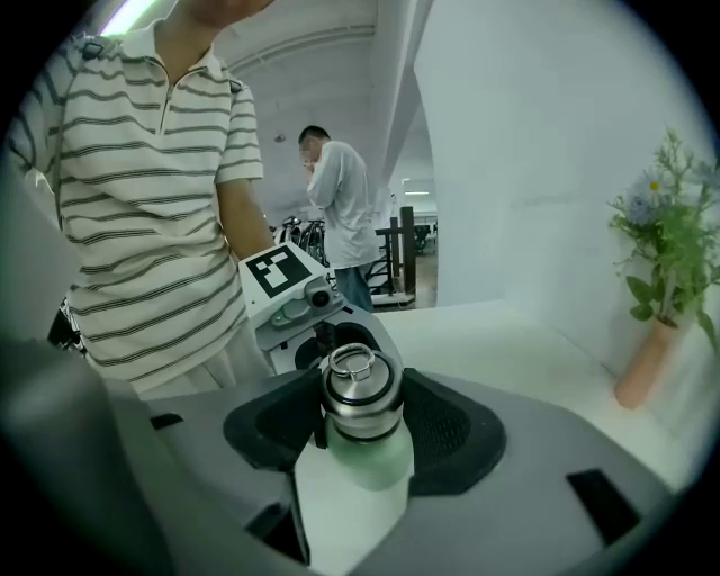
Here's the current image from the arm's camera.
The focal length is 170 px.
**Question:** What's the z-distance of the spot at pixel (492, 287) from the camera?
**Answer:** Approximately 0.493m.

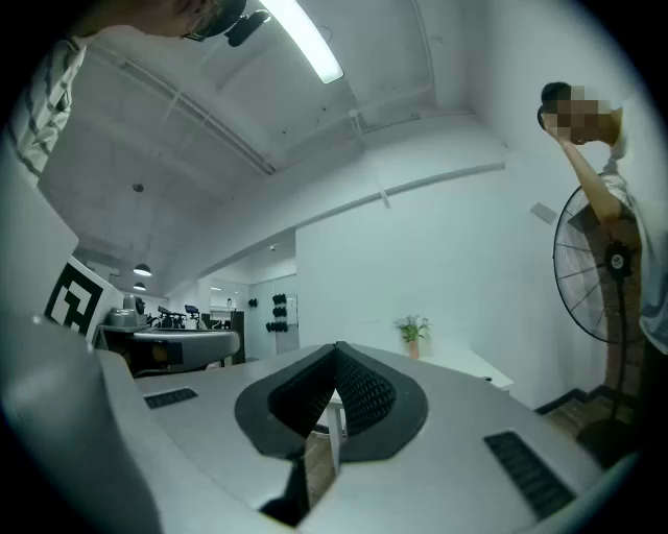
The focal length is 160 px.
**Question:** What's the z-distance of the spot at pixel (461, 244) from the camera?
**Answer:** Approximately 0.955m.

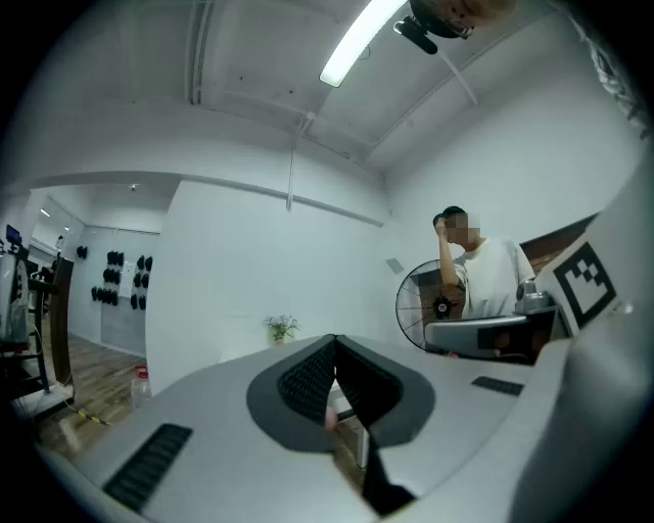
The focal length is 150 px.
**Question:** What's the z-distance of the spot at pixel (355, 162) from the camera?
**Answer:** Approximately 1.906m.

